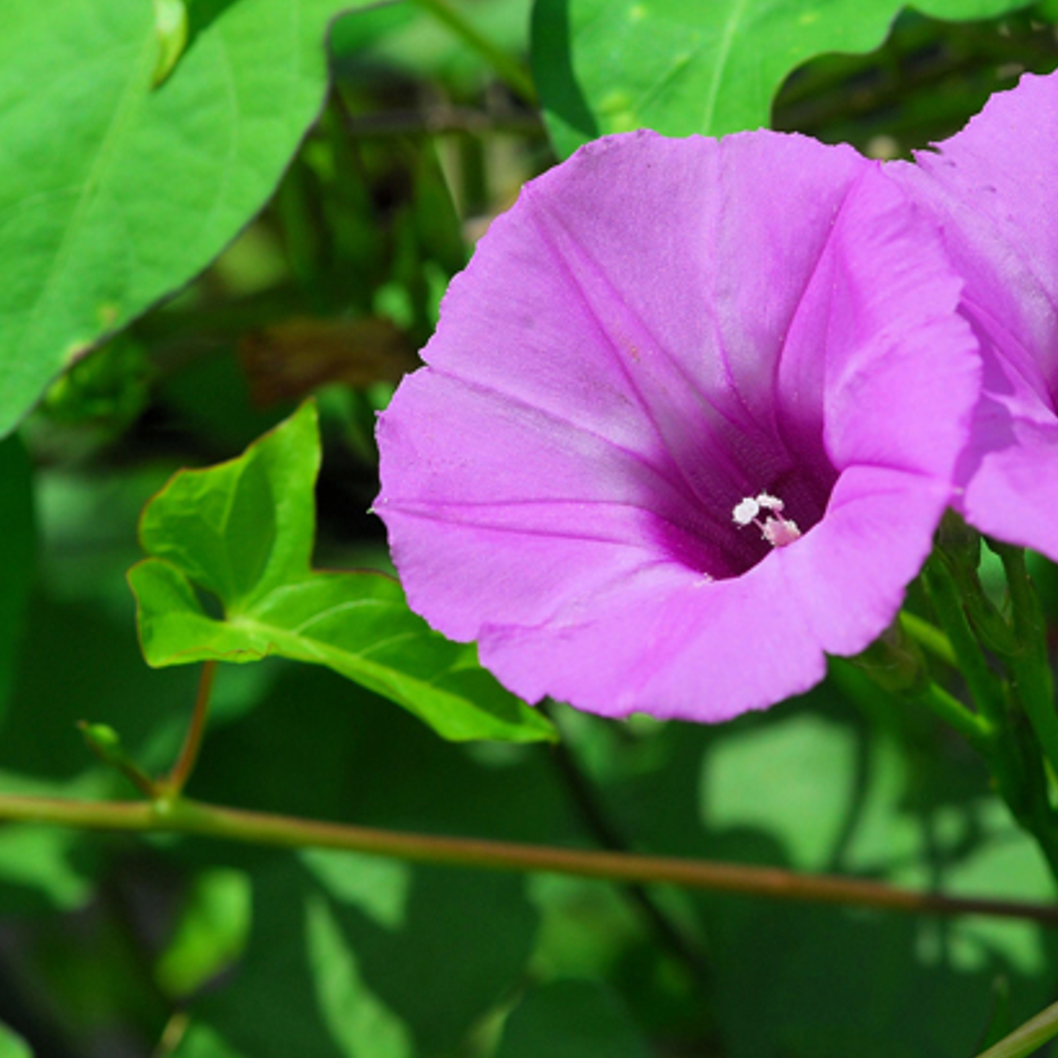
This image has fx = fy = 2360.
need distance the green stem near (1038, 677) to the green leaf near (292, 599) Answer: ~52 mm
